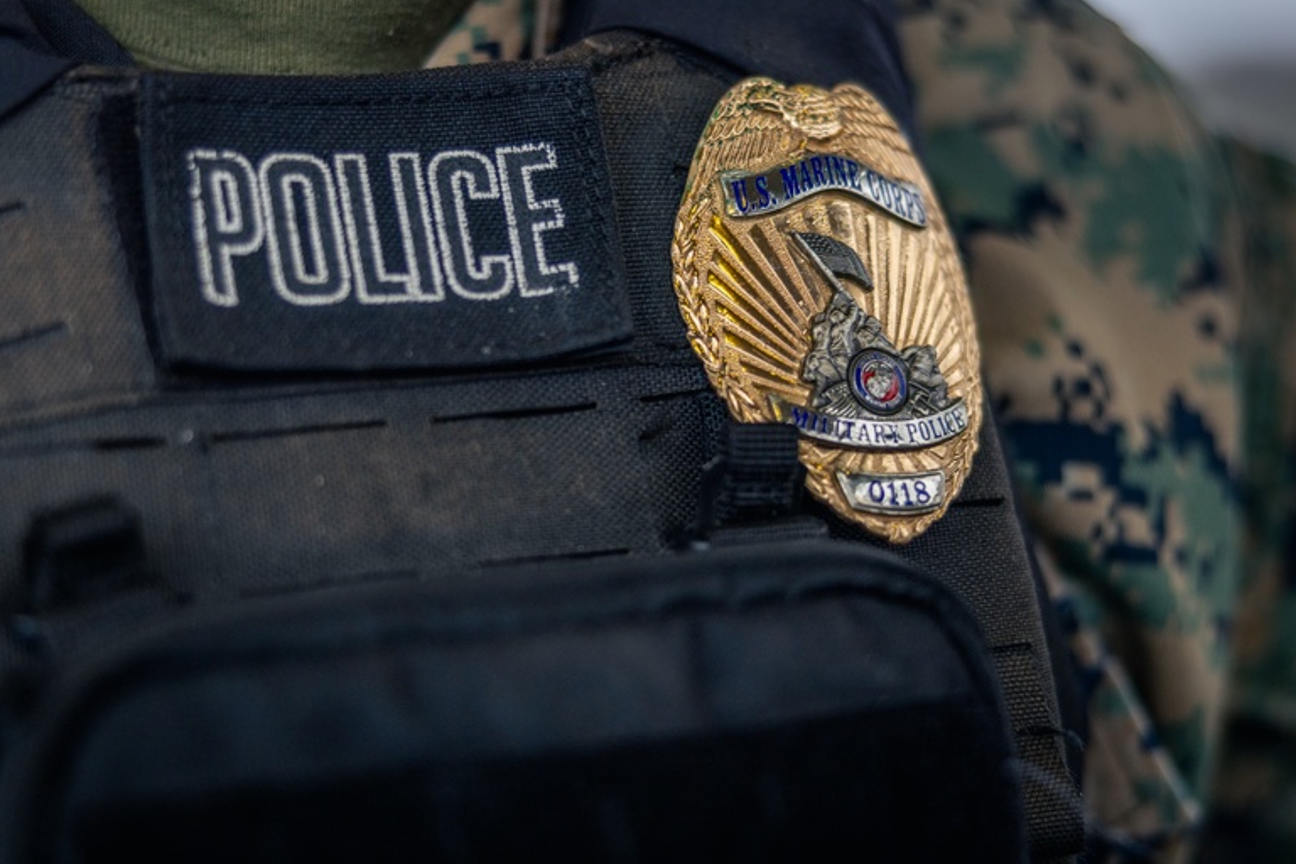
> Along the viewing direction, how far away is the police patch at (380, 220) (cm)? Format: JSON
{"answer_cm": 38.6}
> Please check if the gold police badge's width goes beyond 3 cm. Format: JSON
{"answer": true}
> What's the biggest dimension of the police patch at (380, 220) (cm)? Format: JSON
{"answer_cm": 7.4}
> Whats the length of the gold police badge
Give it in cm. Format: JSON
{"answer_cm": 8.0}
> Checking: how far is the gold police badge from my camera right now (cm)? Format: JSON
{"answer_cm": 40.4}
